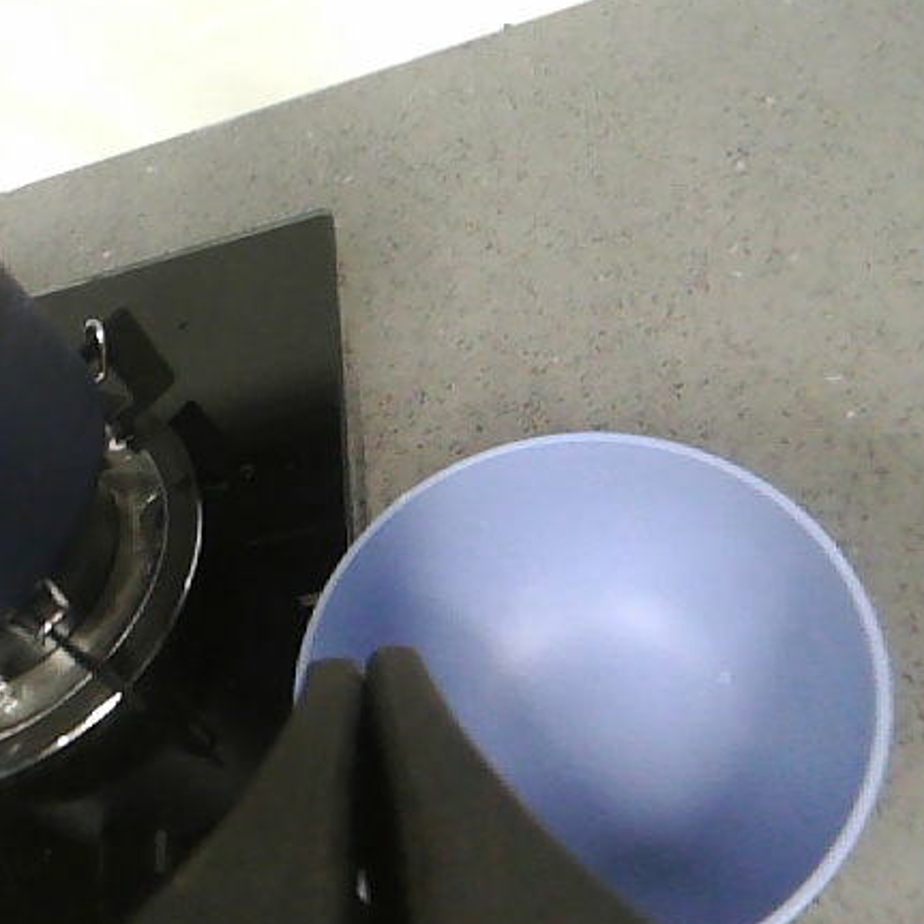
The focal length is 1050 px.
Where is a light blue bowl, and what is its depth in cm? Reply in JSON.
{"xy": [644, 631], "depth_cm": 33.4}
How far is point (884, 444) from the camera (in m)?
0.358
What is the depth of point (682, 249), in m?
0.434
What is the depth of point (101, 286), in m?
0.533
